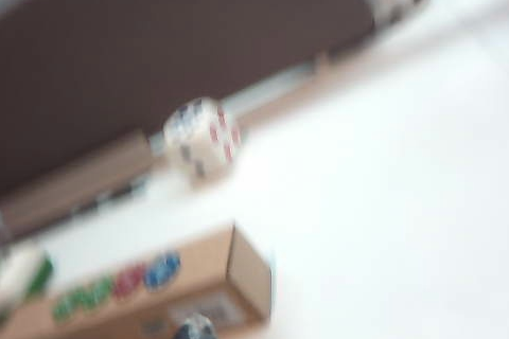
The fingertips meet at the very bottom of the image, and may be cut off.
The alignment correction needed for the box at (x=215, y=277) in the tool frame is 0.017 meters to the left and 0.222 meters down.
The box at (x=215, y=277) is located 0.310 meters from the end effector's fingertips.
